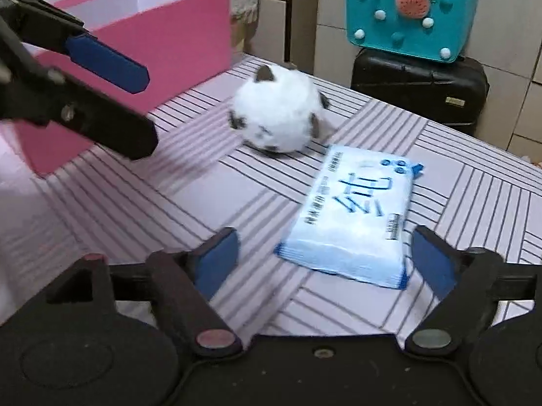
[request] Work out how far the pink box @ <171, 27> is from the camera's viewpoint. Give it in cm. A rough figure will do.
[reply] 34 cm
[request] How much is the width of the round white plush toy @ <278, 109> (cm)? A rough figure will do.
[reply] 7 cm
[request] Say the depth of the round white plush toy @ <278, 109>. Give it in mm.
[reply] 284 mm
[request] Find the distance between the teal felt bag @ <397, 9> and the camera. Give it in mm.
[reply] 797 mm
